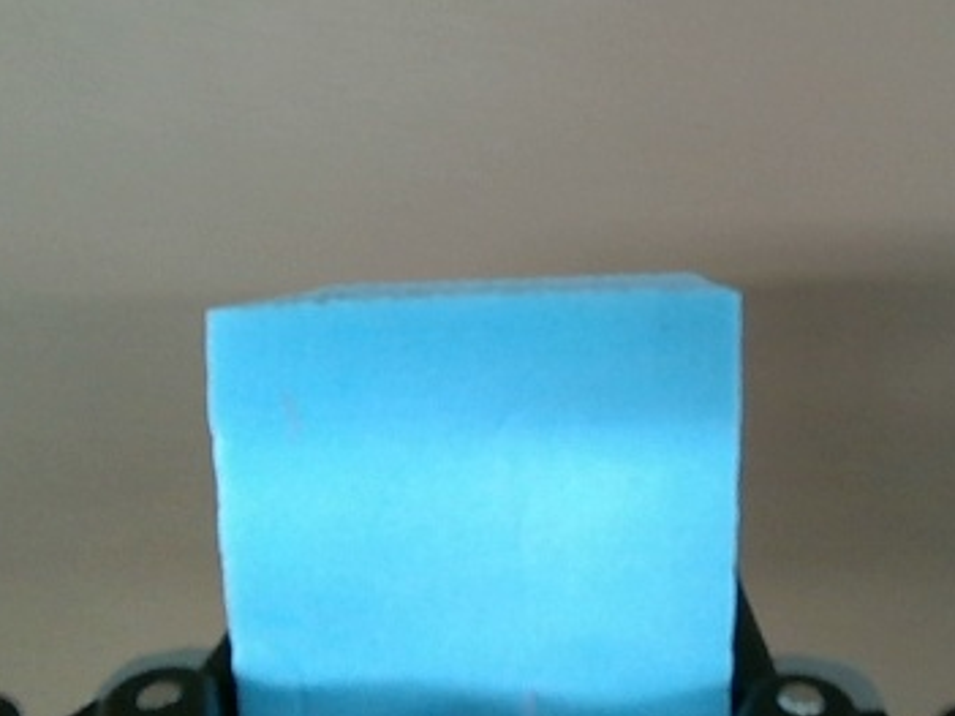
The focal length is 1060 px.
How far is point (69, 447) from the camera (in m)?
0.338
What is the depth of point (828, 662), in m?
0.333
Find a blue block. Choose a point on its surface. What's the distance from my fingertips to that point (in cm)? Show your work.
Where the fingertips would meet: at (517, 600), depth ~ 16.4 cm
Blue block: at (480, 477), depth ~ 10.7 cm
Ahead = object depth - fingertip depth = 10.7 - 16.4 = -5.7 cm
Right of the fingertips ~ 0.0 cm
Down from the fingertips ~ -3.3 cm
Distance = sqrt(ahead**2 + right**2 + down**2) = sqrt((-5.7)**2 + 0.0**2 + (-3.3)**2) = 6.6 cm
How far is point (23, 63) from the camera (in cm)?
32.5
